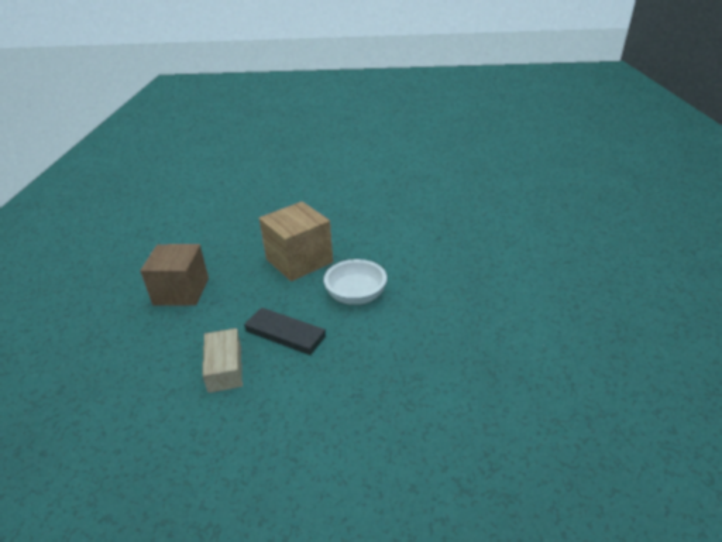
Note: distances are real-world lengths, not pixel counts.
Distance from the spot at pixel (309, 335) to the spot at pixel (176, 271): 0.15 m
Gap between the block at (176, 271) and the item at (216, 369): 0.07 m
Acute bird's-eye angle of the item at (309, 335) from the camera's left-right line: 28°
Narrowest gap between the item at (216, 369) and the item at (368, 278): 0.10 m
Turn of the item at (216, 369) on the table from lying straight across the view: 78°
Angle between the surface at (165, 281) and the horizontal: 90°
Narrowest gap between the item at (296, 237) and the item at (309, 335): 0.06 m
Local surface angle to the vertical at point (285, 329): 89°
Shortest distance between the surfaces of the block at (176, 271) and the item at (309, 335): 0.07 m
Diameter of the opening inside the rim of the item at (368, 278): 0.06 m
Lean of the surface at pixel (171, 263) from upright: 88°
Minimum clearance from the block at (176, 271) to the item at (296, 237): 0.07 m
